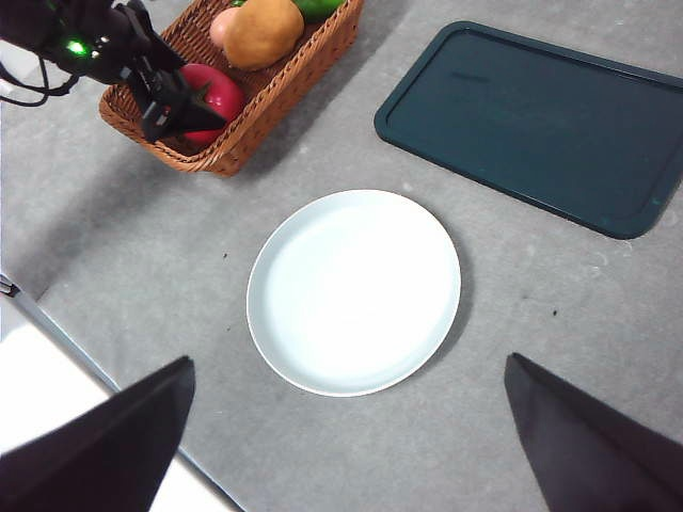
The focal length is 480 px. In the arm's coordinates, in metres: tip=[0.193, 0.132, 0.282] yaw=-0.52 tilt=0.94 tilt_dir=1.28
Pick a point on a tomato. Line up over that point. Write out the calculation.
Tomato: pixel (221, 95)
Spot straight below the gripper: (458, 477)
Offset right in the picture: about -0.191 m
Offset up in the picture: about 0.352 m
Picture right, in the arm's axes = (cos(yaw), sin(yaw)) = (cos(-0.52), sin(-0.52)) = (0.868, -0.497)
Picture up, in the arm's axes = (-sin(yaw), cos(yaw)) = (0.497, 0.868)
Move = offset right * picture right + offset up * picture up = -0.191 * (0.868, -0.497) + 0.352 * (0.497, 0.868) = (0.009, 0.400) m
New position = tip + move = (0.193, 0.132) + (0.009, 0.400) = (0.202, 0.532) m
Distance to move = sqrt(0.009^2 + 0.400^2) = 0.400 m
Lined up to begin with (within 0.02 m)? 0.400 >= 0.02, so no
